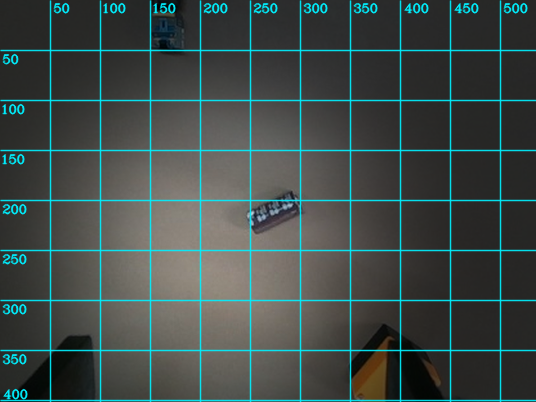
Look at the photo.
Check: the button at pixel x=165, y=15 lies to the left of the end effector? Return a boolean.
True
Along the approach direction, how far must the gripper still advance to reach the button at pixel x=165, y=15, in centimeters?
39.2 cm
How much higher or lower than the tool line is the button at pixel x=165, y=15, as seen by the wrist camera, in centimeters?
18.2 cm up
